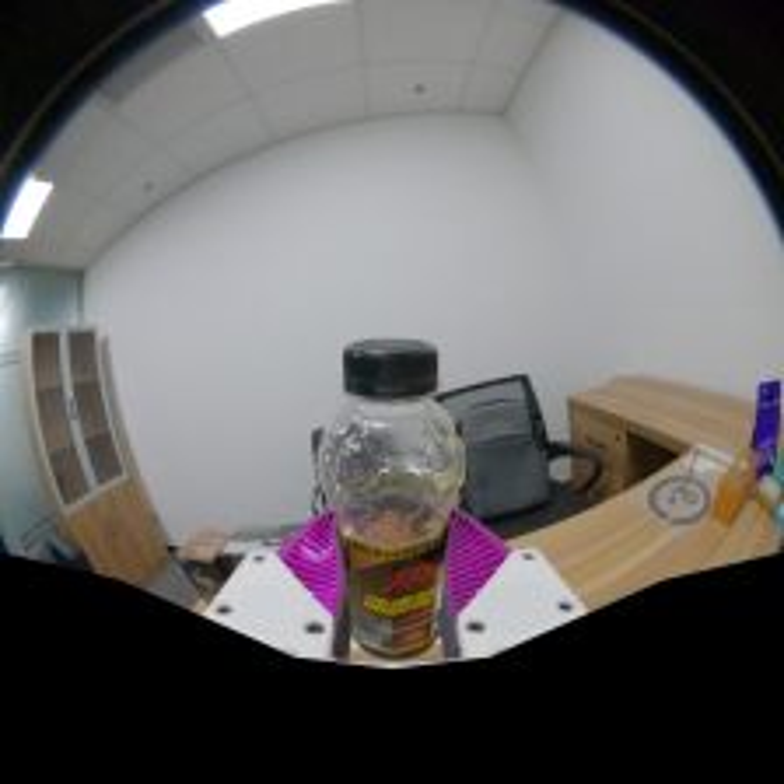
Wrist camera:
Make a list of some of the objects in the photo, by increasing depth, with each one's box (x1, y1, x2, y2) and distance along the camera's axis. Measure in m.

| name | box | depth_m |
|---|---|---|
| wooden cabinet | [570, 402, 676, 504] | 0.802 |
| black office chair | [434, 374, 602, 539] | 1.064 |

